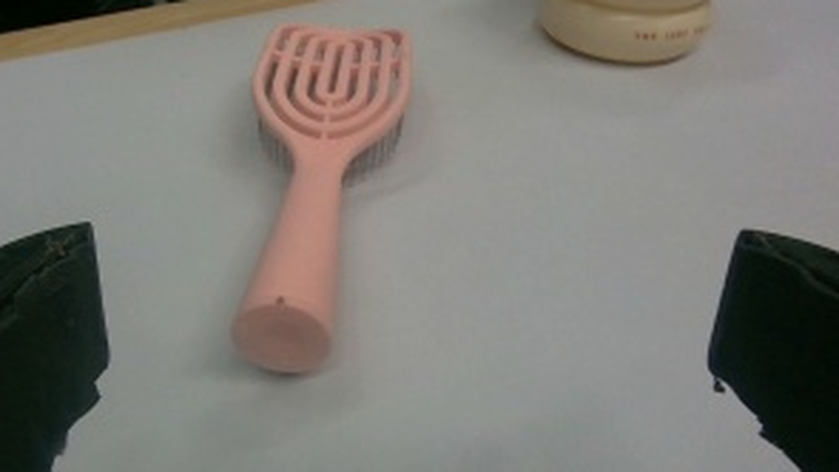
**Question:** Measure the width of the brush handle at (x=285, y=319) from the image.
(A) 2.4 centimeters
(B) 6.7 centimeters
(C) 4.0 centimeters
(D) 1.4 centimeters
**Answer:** (A)

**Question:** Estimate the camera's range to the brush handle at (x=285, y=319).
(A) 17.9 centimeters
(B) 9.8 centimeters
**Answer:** (A)

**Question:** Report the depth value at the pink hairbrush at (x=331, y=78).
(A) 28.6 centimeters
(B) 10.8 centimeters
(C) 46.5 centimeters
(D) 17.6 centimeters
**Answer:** (A)

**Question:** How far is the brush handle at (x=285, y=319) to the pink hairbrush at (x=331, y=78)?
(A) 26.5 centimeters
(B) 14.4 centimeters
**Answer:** (B)

